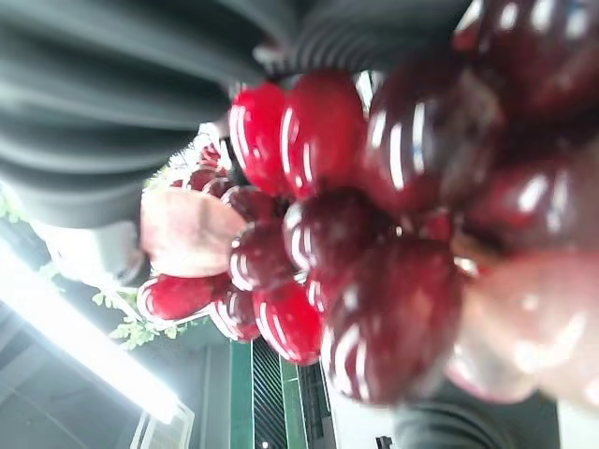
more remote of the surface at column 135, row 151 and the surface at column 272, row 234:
the surface at column 272, row 234
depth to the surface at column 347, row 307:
3.0 in
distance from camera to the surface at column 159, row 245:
3.5 in
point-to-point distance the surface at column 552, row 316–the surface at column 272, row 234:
3.0 in
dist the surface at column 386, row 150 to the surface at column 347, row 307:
1.6 in
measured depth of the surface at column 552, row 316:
2.4 in
